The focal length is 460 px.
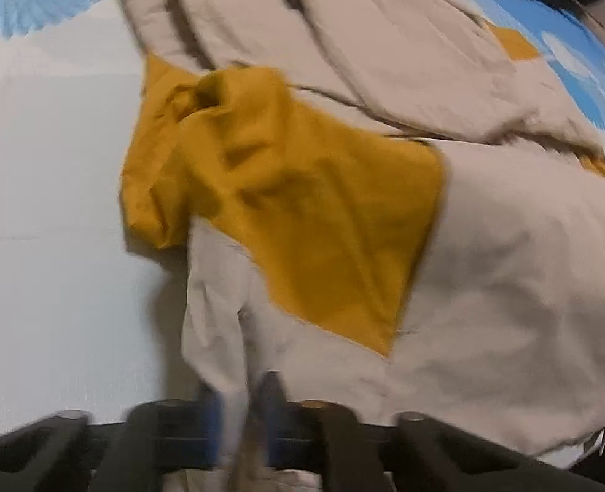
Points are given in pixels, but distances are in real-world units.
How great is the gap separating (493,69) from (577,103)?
15.17 inches

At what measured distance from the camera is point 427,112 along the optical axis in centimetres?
35.8

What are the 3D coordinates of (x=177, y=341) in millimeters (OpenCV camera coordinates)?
(-65, 50, 230)

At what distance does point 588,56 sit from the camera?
0.918 m

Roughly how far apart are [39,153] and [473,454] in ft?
0.948

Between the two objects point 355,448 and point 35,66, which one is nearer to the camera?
point 355,448

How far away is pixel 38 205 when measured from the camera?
23.9cm

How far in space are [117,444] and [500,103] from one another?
432 mm

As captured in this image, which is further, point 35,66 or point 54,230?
point 35,66

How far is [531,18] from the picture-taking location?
862 mm

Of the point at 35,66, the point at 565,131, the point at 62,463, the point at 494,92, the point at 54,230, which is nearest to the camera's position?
the point at 62,463

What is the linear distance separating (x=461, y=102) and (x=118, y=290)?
32.7 cm

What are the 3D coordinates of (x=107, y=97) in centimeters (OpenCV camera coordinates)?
(-14.0, -11.2, 30.1)

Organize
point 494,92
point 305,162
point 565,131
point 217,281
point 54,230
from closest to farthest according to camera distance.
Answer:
point 217,281, point 305,162, point 54,230, point 494,92, point 565,131

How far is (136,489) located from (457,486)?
5.3 cm

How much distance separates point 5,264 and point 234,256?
14.6 centimetres

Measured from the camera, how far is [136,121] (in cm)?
29.7

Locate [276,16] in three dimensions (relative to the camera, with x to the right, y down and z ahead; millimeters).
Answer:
(-19, -207, 376)

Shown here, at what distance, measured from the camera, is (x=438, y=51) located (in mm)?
411

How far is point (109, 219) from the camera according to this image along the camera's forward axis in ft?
0.823

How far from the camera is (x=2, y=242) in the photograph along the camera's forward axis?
0.219 metres

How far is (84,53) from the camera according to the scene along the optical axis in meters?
0.318

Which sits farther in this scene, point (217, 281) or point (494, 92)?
point (494, 92)
